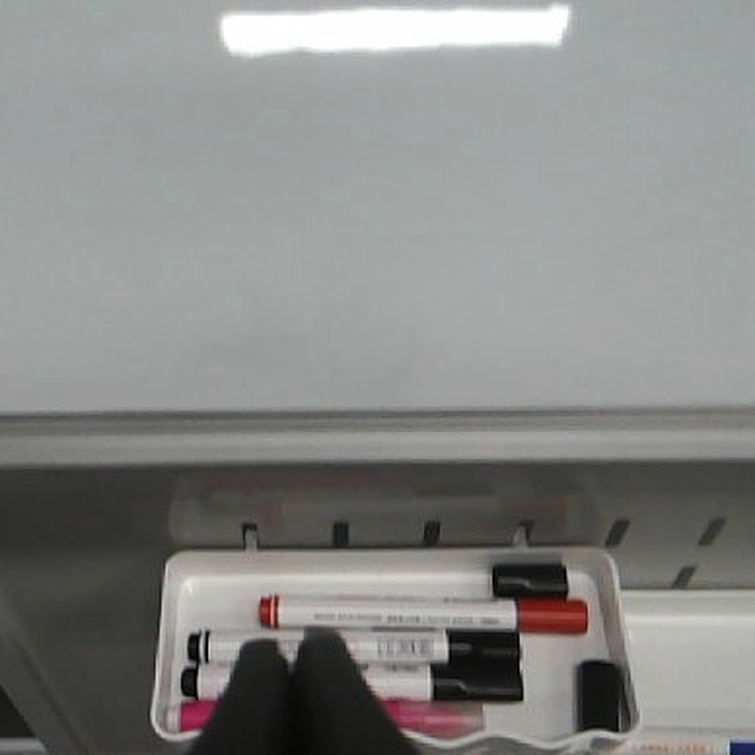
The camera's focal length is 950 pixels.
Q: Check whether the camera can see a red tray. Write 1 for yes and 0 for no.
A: 0
Q: Where in the image can you see a white plastic tray? (Use n/a if it's out of view.)
A: [386, 586]
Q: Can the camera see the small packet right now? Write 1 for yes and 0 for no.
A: 0
